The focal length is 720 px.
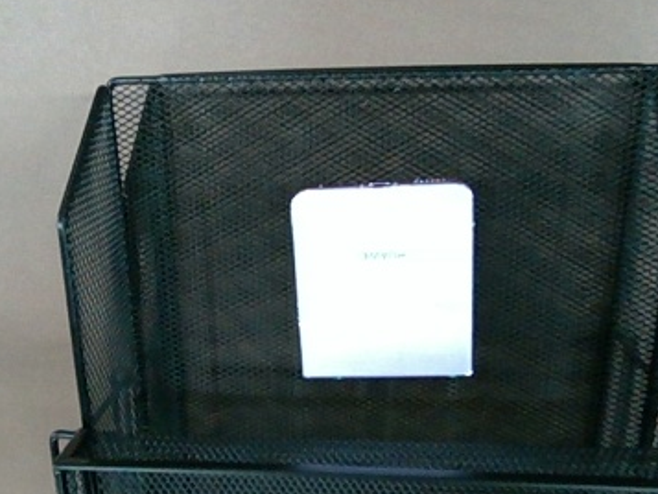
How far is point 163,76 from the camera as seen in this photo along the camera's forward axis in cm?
35.6

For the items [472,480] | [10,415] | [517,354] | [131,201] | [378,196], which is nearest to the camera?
[472,480]

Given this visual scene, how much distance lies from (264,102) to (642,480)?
24.0 centimetres

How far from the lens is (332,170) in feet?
1.23

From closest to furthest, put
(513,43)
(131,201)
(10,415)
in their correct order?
(131,201) < (513,43) < (10,415)

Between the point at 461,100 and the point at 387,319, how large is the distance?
0.12 metres

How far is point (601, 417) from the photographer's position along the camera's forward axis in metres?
0.40

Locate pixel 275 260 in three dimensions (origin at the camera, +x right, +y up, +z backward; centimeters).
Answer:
(-2.9, -0.8, -38.6)

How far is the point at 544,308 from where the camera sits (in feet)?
1.27

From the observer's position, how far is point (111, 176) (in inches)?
11.87

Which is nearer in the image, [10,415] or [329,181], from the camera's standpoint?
[329,181]

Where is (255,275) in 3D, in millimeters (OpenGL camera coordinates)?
(-41, -16, -388)

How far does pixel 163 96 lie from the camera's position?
1.195ft

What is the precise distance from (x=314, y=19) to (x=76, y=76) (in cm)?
12.7

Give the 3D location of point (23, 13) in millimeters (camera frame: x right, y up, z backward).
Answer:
(-158, 121, -364)

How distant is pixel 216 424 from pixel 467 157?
20.4cm

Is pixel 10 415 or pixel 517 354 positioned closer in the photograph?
pixel 517 354

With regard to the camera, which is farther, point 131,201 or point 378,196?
point 131,201

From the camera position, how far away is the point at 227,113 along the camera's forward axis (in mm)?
369

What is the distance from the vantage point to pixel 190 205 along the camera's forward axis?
0.38 metres

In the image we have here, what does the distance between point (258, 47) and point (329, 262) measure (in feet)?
0.42

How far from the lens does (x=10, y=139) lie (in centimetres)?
37.9

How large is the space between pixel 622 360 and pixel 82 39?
324mm
